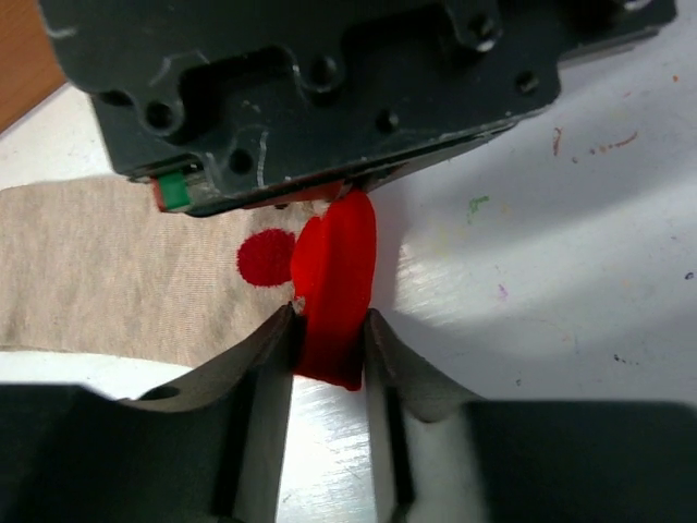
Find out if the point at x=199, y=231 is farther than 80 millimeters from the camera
yes

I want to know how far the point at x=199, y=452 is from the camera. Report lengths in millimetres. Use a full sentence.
The camera's distance to the point at x=199, y=452 comes out to 53 millimeters.

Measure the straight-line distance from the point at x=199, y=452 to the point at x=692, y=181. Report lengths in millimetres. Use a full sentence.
distance from the point at x=199, y=452 to the point at x=692, y=181 is roughly 146 millimeters

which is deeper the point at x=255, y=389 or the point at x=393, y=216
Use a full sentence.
When the point at x=255, y=389 and the point at x=393, y=216 are compared by camera distance, the farther is the point at x=393, y=216.

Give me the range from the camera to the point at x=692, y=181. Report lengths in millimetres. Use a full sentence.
The picture puts the point at x=692, y=181 at a depth of 123 millimeters.

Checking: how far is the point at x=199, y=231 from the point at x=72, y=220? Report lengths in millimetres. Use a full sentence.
A string stretched from the point at x=199, y=231 to the point at x=72, y=220 would measure 81 millimeters.

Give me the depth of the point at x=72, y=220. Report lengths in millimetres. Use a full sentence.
Looking through the camera, the point at x=72, y=220 is about 207 millimeters away.

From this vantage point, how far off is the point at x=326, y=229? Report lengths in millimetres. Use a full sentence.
In this image, the depth of the point at x=326, y=229 is roughly 132 millimeters.

